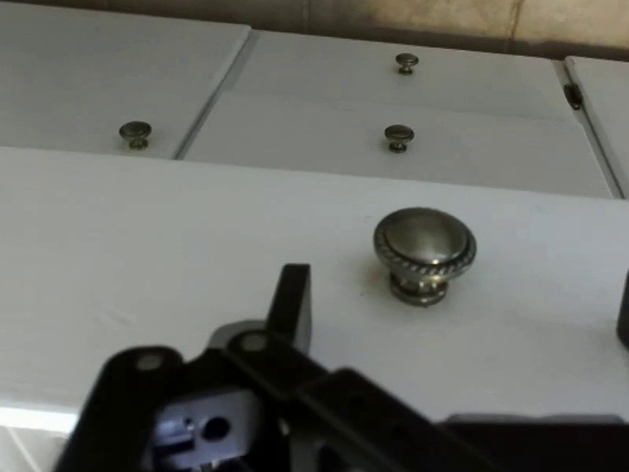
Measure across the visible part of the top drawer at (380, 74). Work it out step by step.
True size ≈ 40.1 cm
Edges: (246, 61), (563, 92)
Size in the image = sqrt((563 - 246)^2 + (92 - 61)^2) = 319 px
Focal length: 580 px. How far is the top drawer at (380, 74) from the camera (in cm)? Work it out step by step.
Depth = focal length * true size / size in the image = 580 * 40.1 / 319 = 72.9 cm
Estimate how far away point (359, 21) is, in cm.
86.3
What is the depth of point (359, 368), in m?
0.16
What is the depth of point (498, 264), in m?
0.20
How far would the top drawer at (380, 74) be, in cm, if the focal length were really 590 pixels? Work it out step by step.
Depth = focal length * true size / size in the image = 590 * 40.1 / 319 = 74.2 cm
